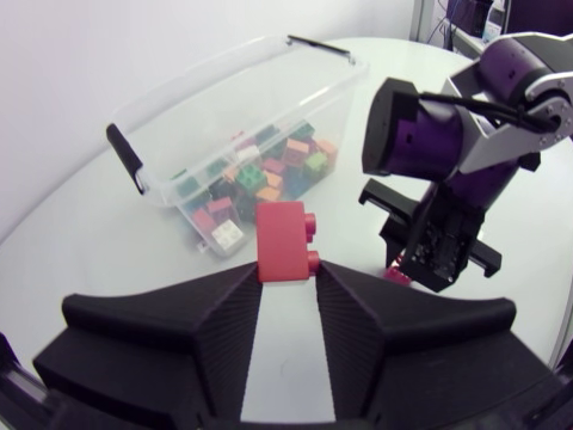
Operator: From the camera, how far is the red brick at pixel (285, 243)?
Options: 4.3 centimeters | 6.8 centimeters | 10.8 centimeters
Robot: 10.8 centimeters
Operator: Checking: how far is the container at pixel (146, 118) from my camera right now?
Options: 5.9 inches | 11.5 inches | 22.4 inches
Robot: 11.5 inches
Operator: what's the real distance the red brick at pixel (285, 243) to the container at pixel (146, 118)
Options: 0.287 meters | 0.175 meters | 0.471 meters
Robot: 0.287 meters
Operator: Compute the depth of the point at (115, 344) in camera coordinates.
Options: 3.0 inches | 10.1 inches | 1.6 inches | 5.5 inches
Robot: 1.6 inches
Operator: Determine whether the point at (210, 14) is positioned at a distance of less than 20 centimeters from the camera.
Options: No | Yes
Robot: No
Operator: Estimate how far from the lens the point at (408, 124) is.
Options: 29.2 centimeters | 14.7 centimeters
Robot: 14.7 centimeters
